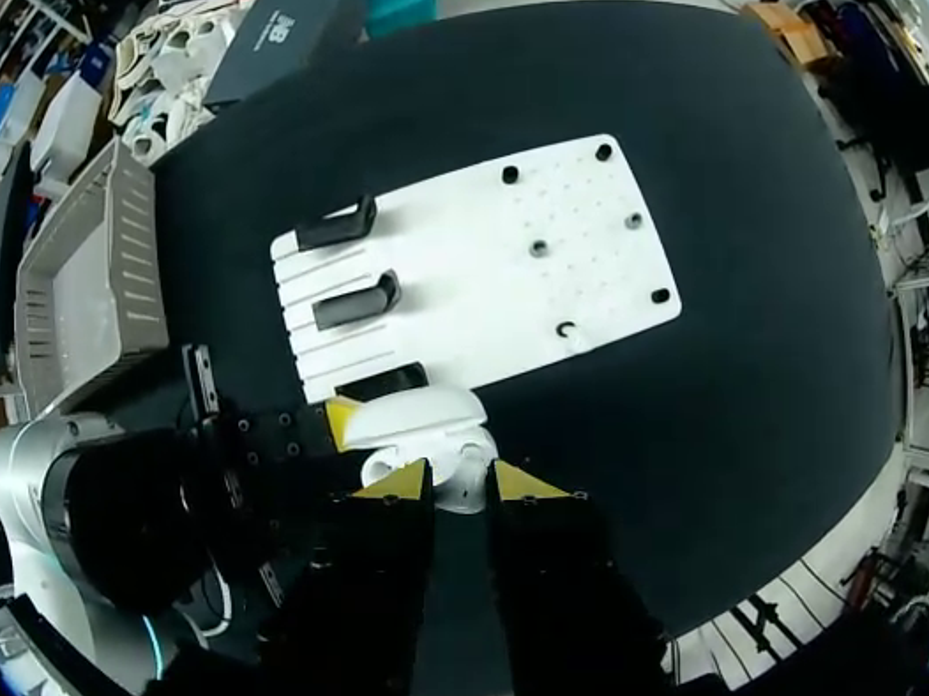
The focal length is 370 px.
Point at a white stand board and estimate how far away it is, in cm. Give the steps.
Pixel: (490, 257)
Endpoints: (439, 177), (503, 379)
Span in the image = √((503 - 439)² + (379 - 177)²) = 212 px
Actual span ≈ 15.9 cm
Distance = focal length · actual span / span in the image = 370 · 15.9 / 212 = 27.8 cm
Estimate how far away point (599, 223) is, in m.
0.262
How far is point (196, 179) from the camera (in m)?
0.298
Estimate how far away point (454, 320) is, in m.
0.265
